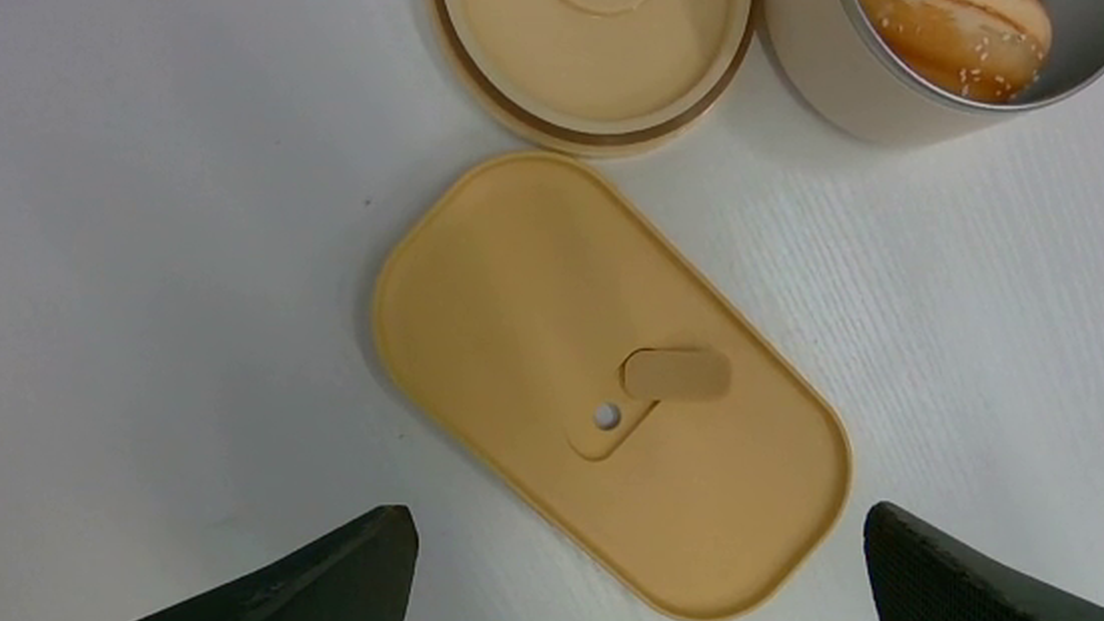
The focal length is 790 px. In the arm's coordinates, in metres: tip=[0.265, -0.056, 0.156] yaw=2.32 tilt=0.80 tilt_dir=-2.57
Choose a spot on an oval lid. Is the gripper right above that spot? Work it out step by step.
Oval lid: at (600, 403)
Where the gripper would land: (569, 445)
Offset right in the image: about 0.011 m
Offset up in the image: about 0.015 m
Image right, in the arm's axes = (cos(yaw), sin(yaw)) = (cos(2.32), sin(2.32)) = (-0.681, 0.732)
Image up, in the arm's axes = (-sin(yaw), cos(yaw)) = (-0.732, -0.681)
Move = offset right * image right + offset up * image up = 0.011 * (-0.681, 0.732) + 0.015 * (-0.732, -0.681) = (-0.018, -0.002) m
Goal = tip + move = (0.265, -0.056) + (-0.018, -0.002) = (0.247, -0.058) m
Distance to move = sqrt((-0.018)^2 + (-0.002)^2) = 0.018 m
Lined up (within 0.02 m)? 0.018 < 0.02, so yes
